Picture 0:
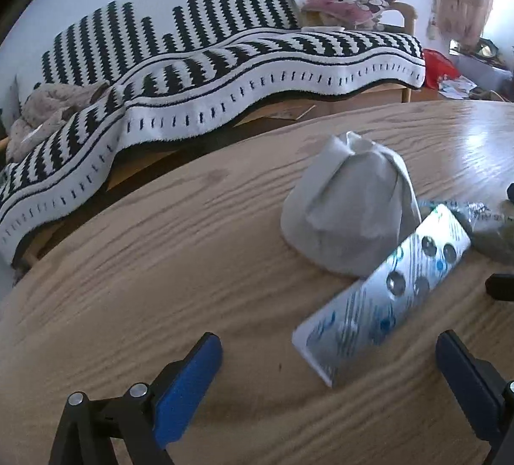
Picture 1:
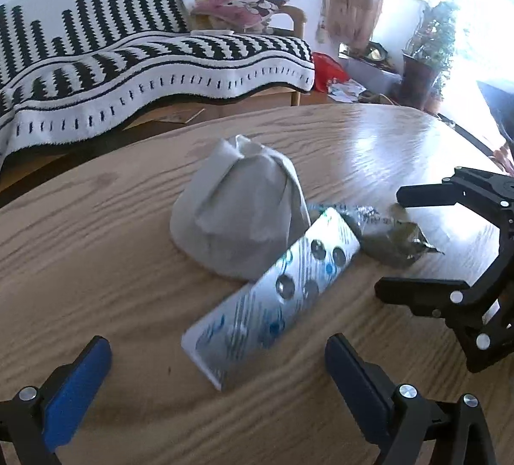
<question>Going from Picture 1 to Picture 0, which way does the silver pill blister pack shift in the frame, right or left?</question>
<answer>Right.</answer>
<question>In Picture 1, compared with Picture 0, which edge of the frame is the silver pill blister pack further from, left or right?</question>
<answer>Right.</answer>
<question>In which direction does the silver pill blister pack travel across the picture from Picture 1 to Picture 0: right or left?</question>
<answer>Right.</answer>
